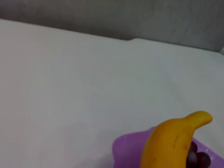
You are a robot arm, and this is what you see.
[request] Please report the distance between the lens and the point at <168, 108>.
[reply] 0.413m
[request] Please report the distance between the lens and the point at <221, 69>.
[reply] 0.664m
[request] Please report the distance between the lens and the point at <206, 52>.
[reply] 0.732m
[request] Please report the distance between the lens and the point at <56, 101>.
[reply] 0.321m
